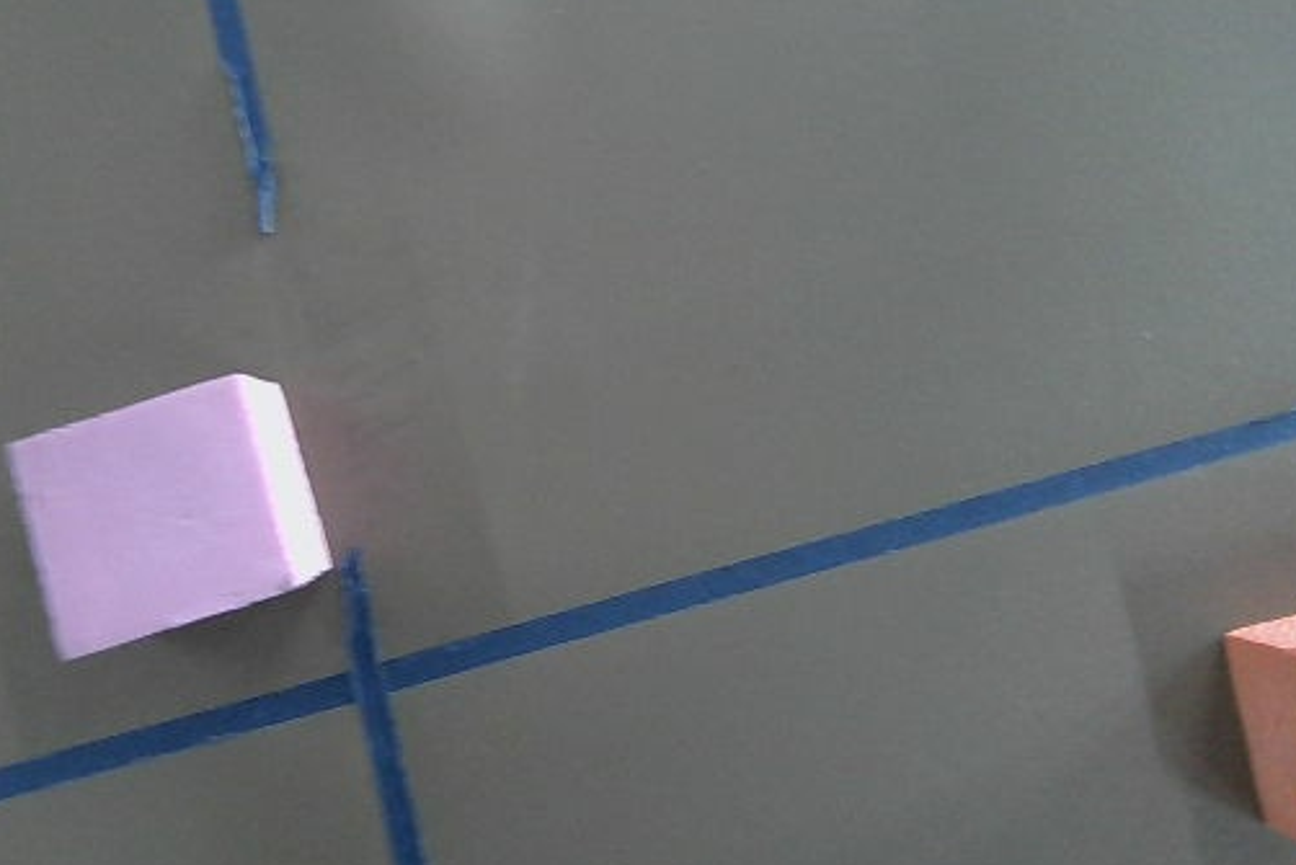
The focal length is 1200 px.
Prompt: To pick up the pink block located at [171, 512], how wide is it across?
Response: 7.8 cm

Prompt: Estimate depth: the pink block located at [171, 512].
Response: 31.7 cm

